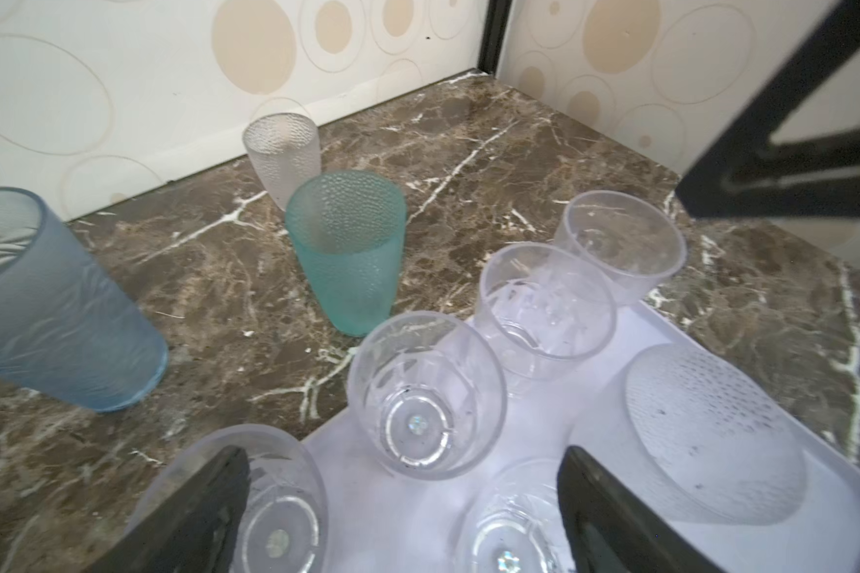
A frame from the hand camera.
Operator: Facing the camera, which way do I nudge the blue tumbler at (38, 322) so it gets nearer the teal tumbler at (358, 268), my right or left?
(1) left
(2) right
Robot: 1
Operator: Seen from the camera, does reaching the blue tumbler at (38, 322) from its left put the hand between the teal tumbler at (358, 268) and the blue tumbler at (38, 322)?
(1) no
(2) yes
Robot: 1
